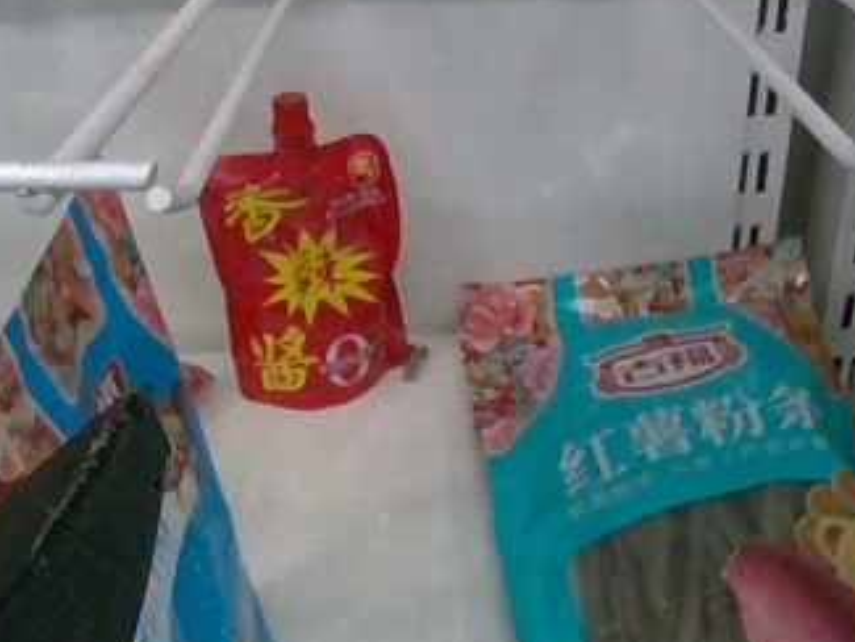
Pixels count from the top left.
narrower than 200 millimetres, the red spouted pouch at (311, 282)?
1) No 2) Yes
2

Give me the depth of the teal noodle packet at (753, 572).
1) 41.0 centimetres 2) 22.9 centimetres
1

